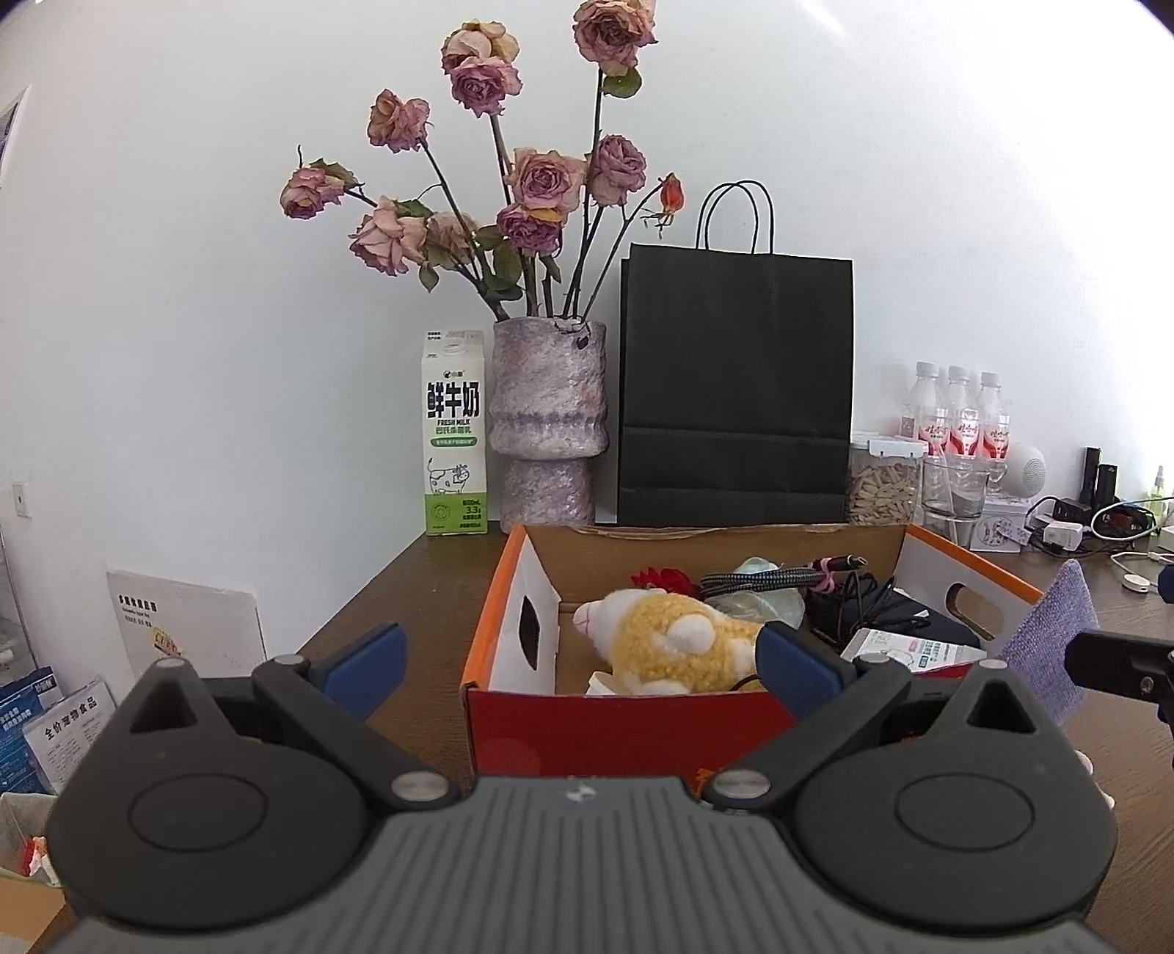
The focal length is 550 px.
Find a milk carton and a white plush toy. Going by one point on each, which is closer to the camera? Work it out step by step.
Milk carton: pixel (454, 356), depth ≈ 59.7 cm
White plush toy: pixel (666, 643), depth ≈ 25.4 cm
Compare the depths: 25.4 < 59.7
Closer to the camera: white plush toy
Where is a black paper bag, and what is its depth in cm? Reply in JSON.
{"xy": [735, 349], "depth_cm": 56.5}
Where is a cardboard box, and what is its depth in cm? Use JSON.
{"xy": [532, 717], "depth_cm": 18.8}
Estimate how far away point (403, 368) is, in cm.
69.4
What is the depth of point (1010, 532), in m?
0.543
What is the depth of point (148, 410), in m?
0.726
